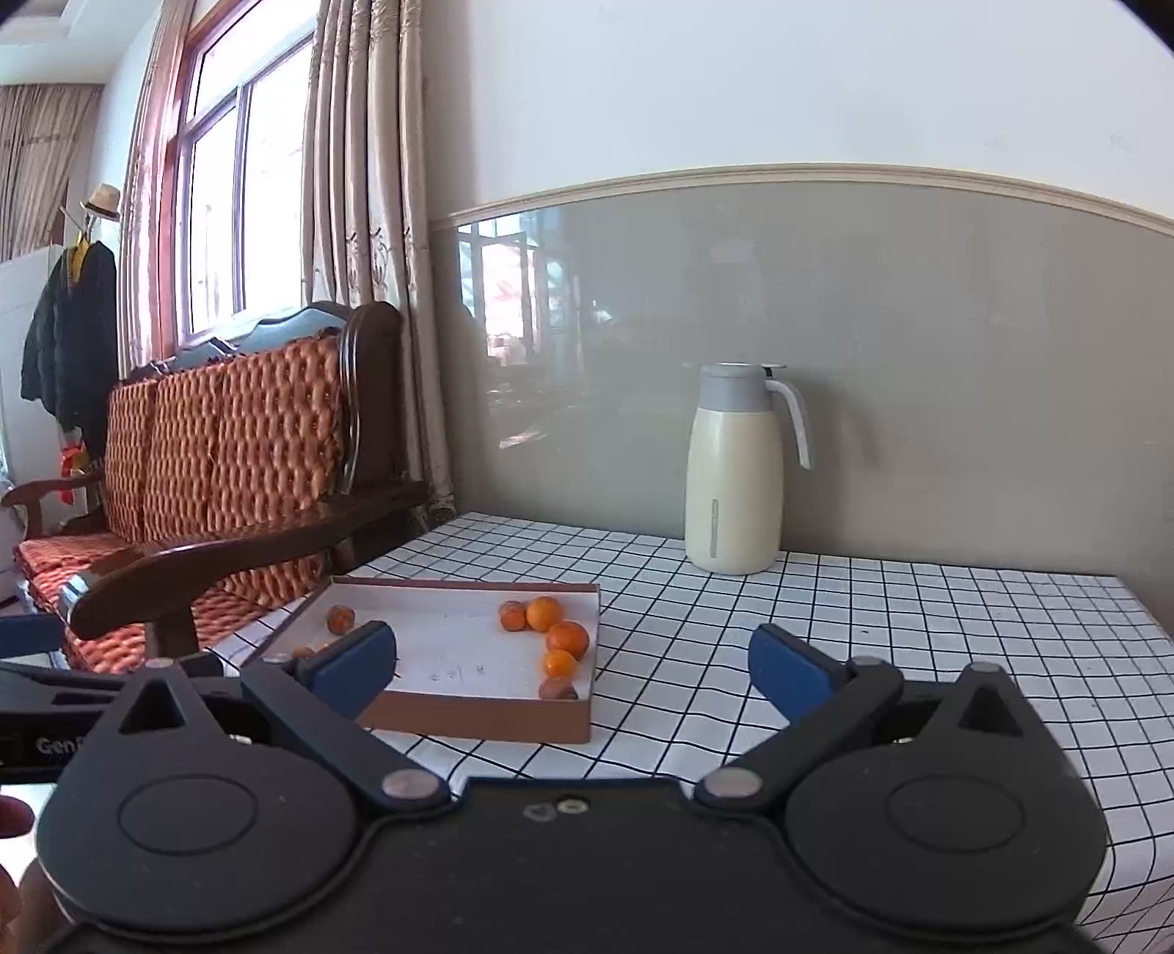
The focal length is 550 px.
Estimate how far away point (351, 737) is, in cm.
6.4
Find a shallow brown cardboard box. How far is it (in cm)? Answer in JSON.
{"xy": [485, 723], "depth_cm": 41.8}
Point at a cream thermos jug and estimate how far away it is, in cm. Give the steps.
Location: (738, 470)
Opposite edges: (743, 575), (754, 363)
Size in pixels = √((754 − 743)² + (575 − 363)²) = 212 px
Actual size ≈ 27.5 cm
Distance = focal length × actual size ÷ size in pixels = 550 × 27.5 ÷ 212 = 71.3 cm
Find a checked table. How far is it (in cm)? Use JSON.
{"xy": [918, 646], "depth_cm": 49.6}
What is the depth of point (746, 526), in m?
0.687
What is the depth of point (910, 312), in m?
0.636
